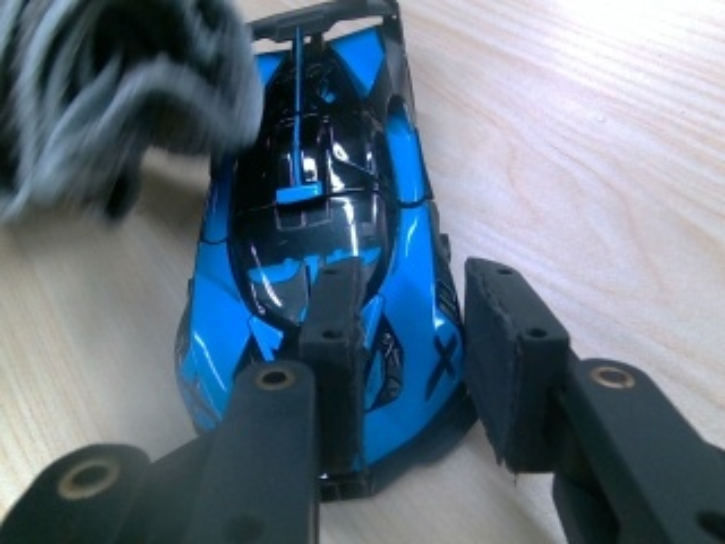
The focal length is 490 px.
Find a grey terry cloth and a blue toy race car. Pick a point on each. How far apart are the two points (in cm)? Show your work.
Grey terry cloth: pixel (109, 78), depth ≈ 10.4 cm
Blue toy race car: pixel (320, 200), depth ≈ 10.5 cm
Gap in the image plane ≈ 5.2 cm
Depth gap = 10.5 - 10.4 = 0.1 cm
Distance = √(gap in the image plane² + depth gap²) = √(5.2² + 0.1²) = 5.2 cm
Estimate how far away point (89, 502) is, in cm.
5.1
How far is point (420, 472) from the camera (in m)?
0.108
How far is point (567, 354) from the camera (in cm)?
7.1
